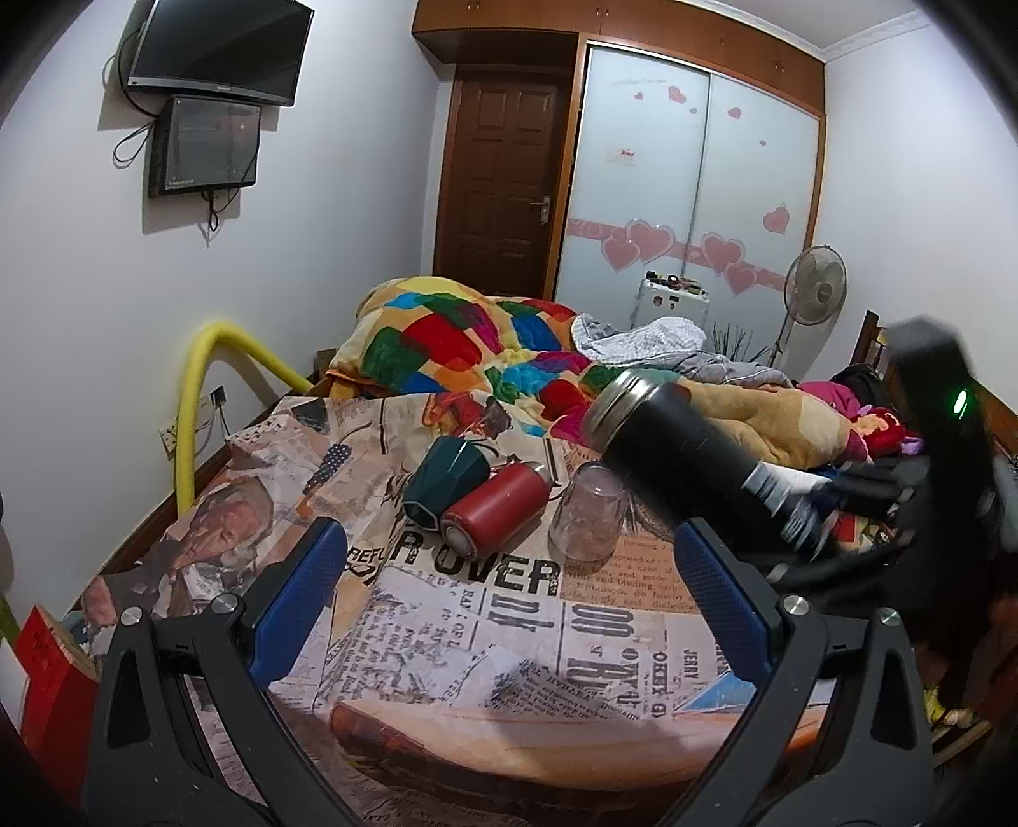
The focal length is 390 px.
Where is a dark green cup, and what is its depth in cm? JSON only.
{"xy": [446, 482], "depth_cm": 38.0}
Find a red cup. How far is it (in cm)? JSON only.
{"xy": [496, 510], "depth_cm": 36.2}
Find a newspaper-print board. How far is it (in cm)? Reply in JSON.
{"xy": [510, 629], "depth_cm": 30.3}
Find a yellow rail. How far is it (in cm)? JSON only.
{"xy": [192, 408], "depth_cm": 90.1}
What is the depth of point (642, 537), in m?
0.406
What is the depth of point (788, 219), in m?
1.692
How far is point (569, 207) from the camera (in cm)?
197.4
